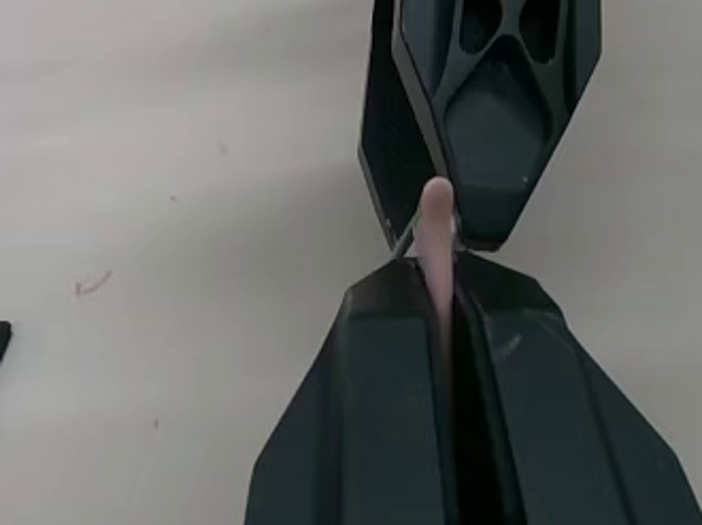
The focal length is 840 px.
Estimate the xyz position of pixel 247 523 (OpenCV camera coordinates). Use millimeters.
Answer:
(-8, 20, 64)

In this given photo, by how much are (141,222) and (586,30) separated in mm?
164

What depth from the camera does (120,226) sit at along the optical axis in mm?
252

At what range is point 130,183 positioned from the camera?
26.2 cm

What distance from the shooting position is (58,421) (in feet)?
0.706

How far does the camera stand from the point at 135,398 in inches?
8.37

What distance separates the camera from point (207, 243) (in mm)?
238

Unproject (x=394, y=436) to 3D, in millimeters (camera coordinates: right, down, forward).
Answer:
(3, 13, 66)

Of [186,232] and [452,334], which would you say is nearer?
[452,334]

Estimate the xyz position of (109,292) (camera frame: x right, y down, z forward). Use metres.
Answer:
(-0.068, 0.008, 0.237)

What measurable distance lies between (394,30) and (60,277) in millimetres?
158

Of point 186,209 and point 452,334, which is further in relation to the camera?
point 186,209

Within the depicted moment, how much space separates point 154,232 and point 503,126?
0.500 ft

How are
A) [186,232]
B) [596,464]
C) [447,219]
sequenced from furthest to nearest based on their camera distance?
[186,232], [447,219], [596,464]

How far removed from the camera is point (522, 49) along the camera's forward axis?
4.54 inches

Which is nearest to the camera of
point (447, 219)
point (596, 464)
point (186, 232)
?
point (596, 464)

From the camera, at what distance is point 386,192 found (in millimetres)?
157

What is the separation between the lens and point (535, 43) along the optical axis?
0.390ft

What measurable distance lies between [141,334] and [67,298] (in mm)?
31

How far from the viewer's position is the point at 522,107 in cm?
11.8

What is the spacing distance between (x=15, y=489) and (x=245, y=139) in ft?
0.387
